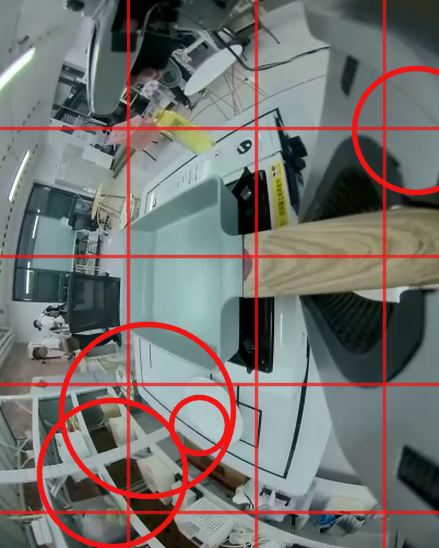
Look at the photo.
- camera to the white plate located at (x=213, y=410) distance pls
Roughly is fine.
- 29 cm.
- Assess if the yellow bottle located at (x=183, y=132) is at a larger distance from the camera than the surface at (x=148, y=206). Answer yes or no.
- No.
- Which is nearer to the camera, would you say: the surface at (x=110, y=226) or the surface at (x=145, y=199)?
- The surface at (x=145, y=199).
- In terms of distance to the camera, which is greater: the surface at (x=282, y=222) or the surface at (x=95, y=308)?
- The surface at (x=95, y=308).
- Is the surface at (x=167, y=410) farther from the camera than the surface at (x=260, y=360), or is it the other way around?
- The surface at (x=167, y=410).
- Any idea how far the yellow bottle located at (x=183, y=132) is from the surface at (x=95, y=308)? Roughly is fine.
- 150 cm.
